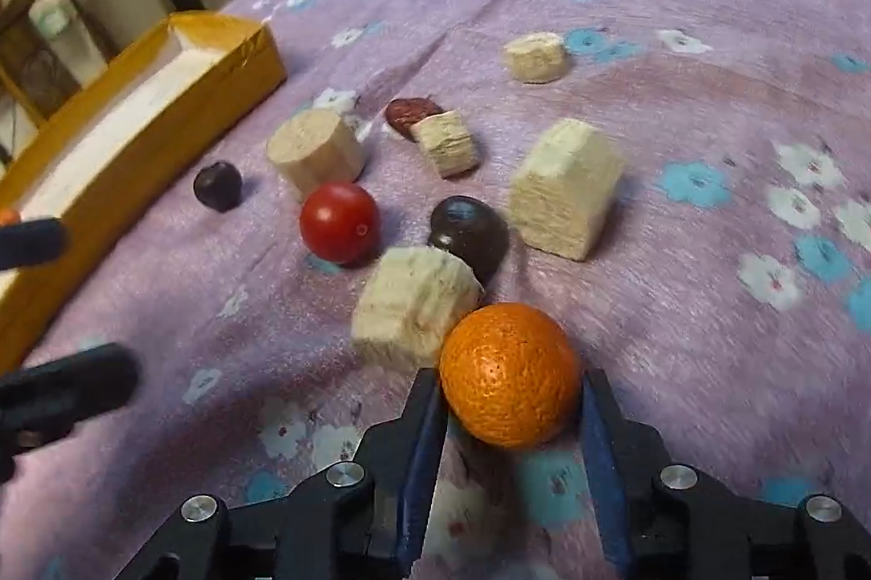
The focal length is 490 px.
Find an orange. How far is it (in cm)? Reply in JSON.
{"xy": [507, 365], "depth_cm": 10.4}
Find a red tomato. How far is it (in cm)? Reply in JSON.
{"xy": [338, 217], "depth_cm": 15.9}
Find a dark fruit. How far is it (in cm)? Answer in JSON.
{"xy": [467, 228], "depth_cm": 14.8}
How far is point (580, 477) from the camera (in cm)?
11.4
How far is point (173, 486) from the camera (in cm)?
12.8
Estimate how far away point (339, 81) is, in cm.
24.5
